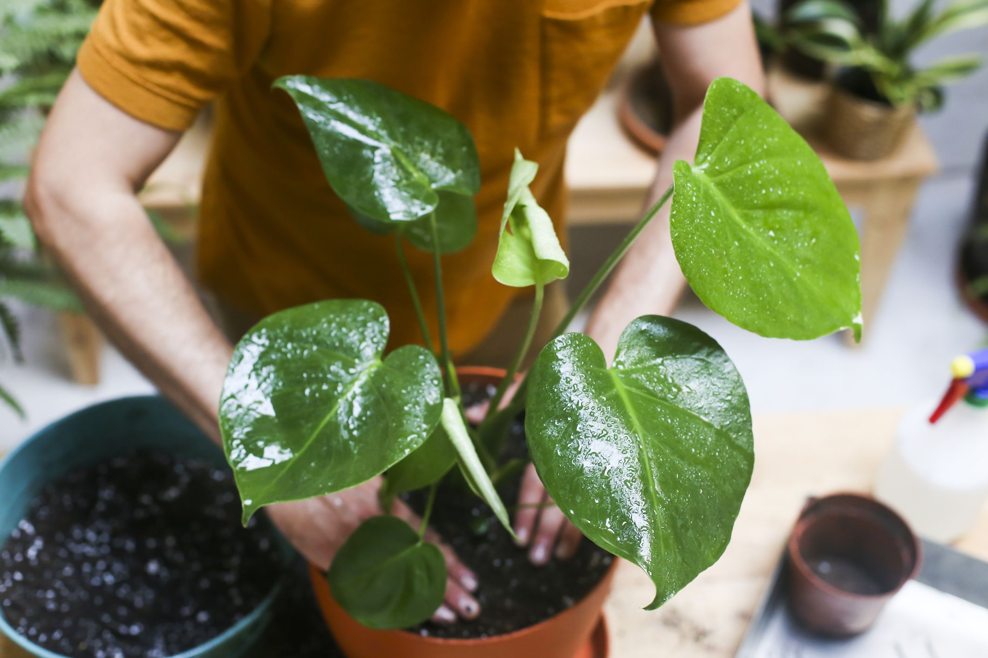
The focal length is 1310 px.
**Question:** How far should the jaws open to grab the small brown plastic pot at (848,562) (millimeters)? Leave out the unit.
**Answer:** 92

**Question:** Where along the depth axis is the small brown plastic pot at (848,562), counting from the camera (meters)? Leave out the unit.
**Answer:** 1.023

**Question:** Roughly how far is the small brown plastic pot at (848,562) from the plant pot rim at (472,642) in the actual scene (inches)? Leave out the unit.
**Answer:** 13.9

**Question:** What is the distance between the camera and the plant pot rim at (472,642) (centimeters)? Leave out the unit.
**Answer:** 82.4

